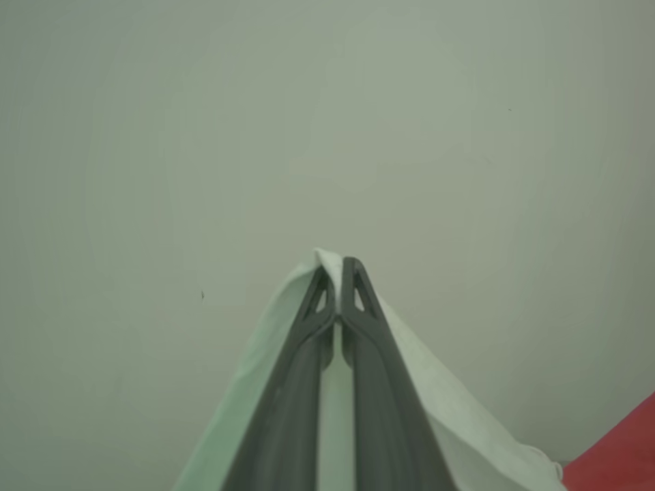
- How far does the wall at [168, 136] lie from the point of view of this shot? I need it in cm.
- Roughly 41cm from the viewpoint.
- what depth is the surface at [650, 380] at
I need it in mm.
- 777mm or so.
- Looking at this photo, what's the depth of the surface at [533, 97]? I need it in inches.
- About 24in.
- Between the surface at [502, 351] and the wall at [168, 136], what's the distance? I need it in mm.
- Around 663mm.
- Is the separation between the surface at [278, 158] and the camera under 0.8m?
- Yes.
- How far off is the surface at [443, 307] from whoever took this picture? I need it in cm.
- I'd say 57cm.
